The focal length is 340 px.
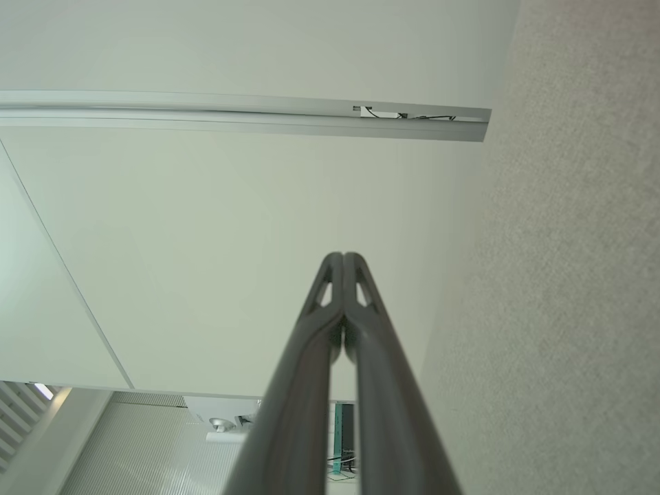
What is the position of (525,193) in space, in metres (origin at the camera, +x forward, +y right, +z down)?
(0.246, 0.148, -0.041)

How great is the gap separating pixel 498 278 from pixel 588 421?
0.13 m

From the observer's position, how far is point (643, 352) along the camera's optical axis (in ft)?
0.46

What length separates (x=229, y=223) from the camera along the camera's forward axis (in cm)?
80.7

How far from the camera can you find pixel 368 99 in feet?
2.01

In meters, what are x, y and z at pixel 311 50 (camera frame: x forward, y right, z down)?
(0.573, -0.032, -0.336)

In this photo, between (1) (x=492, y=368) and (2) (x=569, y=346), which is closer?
(2) (x=569, y=346)

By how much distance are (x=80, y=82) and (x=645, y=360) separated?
868 mm

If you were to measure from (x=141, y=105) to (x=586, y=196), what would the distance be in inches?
29.08

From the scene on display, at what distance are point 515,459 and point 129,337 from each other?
3.816 feet

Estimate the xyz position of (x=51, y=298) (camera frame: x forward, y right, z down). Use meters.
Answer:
(0.994, -0.802, 0.146)

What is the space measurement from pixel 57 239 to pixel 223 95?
612 millimetres

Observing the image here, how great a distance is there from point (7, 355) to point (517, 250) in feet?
5.26

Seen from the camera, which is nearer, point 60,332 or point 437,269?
point 437,269

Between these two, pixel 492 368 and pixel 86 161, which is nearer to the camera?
pixel 492 368

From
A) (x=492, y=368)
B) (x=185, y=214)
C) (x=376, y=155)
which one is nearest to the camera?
(x=492, y=368)

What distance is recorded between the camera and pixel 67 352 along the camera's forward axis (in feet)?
3.77

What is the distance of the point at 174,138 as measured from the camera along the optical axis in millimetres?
691

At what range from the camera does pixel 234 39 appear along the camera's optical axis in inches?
22.58

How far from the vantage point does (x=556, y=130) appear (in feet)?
0.69

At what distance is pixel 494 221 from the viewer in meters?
0.30

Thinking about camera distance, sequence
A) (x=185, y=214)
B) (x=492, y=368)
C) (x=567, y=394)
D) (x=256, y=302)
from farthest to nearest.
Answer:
(x=256, y=302) → (x=185, y=214) → (x=492, y=368) → (x=567, y=394)

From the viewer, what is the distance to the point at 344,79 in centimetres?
59.6
